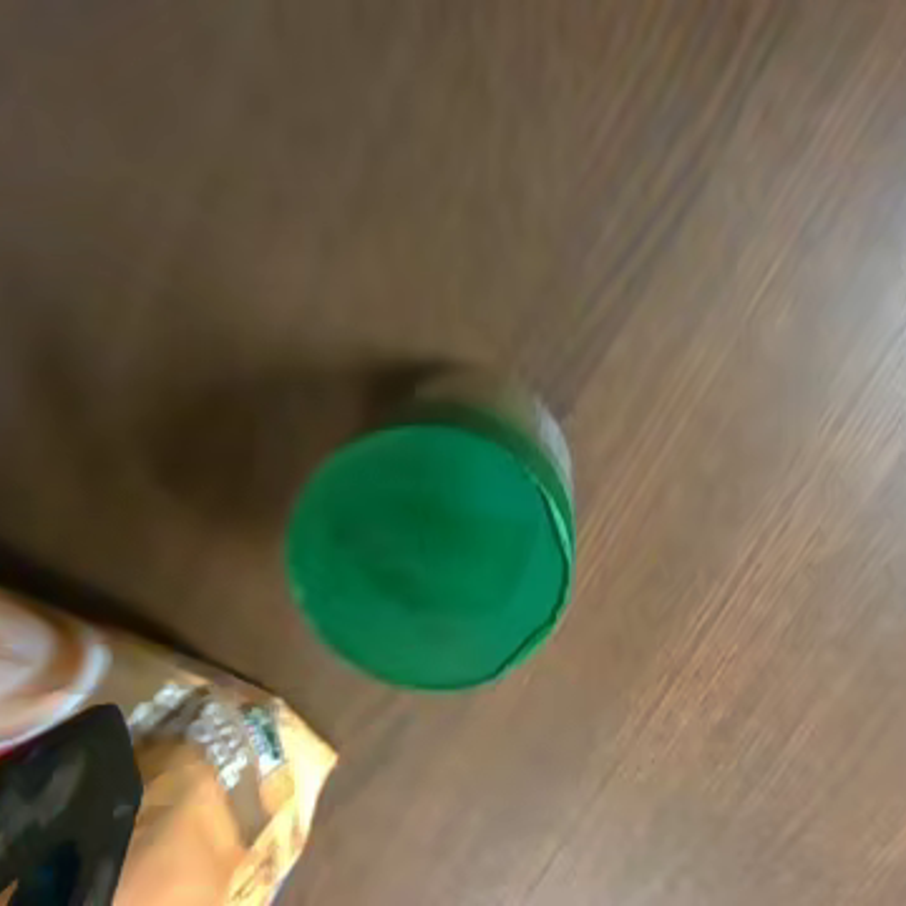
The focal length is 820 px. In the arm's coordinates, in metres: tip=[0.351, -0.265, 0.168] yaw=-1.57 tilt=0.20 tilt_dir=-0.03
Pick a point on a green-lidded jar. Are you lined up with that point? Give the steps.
Green-lidded jar: at (434, 517)
Where the gripper would land: (568, 508)
Error right in the image: about -0.030 m
Error up in the image: about -0.001 m
Image right, in the arm's axes = (cos(yaw), sin(yaw)) = (cos(-1.57), sin(-1.57)) = (0.001, -1.000)
Image up, in the arm's axes = (-sin(yaw), cos(yaw)) = (1.000, 0.001)
Move = error right * image right + error up * image up = -0.030 * (0.001, -1.000) + (-0.001) * (1.000, 0.001) = (-0.001, 0.030) m
Goal = tip + move = (0.351, -0.265) + (-0.001, 0.030) = (0.350, -0.235) m
Distance to move = sqrt((-0.001)^2 + 0.030^2) = 0.030 m
Lined up (within 0.02 m)? 0.030 >= 0.02, so no
